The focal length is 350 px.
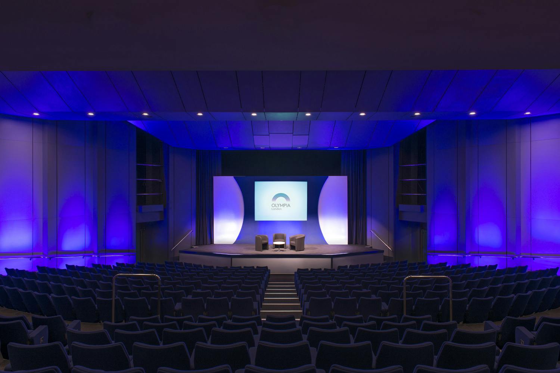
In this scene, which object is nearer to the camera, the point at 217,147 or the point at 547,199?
the point at 547,199

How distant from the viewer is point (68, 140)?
13953mm

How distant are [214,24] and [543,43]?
3663 mm

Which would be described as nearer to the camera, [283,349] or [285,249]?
[283,349]

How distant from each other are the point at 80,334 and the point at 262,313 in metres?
4.70

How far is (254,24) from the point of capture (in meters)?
3.59

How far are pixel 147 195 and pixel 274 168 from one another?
6.64 metres

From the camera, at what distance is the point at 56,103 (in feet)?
36.6

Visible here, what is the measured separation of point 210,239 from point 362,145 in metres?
9.46

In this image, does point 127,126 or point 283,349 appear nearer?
point 283,349

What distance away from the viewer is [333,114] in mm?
11758

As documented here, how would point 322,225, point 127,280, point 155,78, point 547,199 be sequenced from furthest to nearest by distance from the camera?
1. point 322,225
2. point 547,199
3. point 155,78
4. point 127,280

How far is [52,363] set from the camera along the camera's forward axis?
312 cm

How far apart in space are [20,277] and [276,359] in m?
8.40

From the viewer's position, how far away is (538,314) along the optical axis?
7270 mm

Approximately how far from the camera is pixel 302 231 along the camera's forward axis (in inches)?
749

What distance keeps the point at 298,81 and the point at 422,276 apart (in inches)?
253

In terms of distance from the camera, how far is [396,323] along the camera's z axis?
15.4ft

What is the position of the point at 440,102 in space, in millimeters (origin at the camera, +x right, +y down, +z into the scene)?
(5033, -2648, 11078)

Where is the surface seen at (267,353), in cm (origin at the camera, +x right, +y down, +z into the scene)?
(-11, 150, 318)

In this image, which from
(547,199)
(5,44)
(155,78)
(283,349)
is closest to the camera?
(283,349)

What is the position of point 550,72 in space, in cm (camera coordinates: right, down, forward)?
(741, -313, 971)

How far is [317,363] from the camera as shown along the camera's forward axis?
3.25 m
